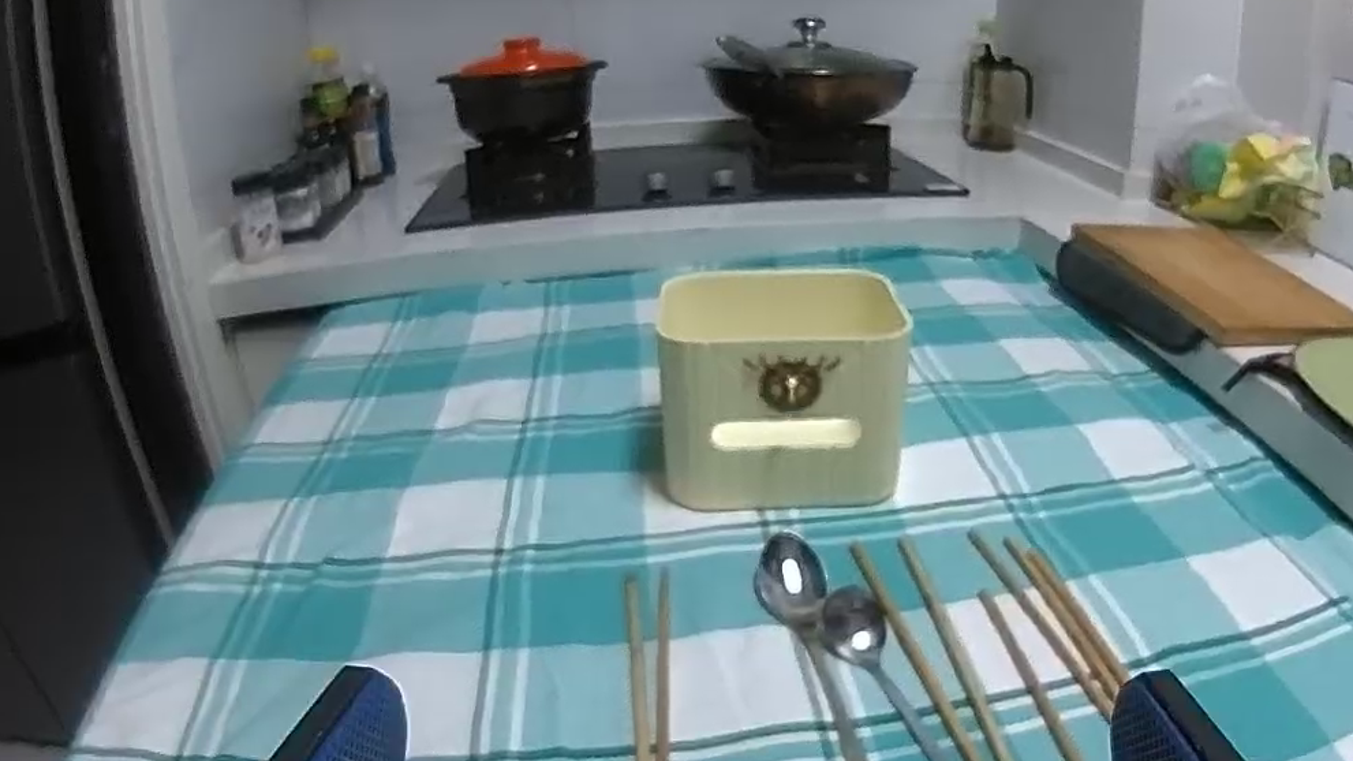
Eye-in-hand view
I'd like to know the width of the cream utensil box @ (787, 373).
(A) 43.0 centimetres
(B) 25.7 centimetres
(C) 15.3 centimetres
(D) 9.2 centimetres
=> C
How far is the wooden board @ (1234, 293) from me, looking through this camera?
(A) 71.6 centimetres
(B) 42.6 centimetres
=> A
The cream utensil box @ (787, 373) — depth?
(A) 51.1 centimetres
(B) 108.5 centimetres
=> A
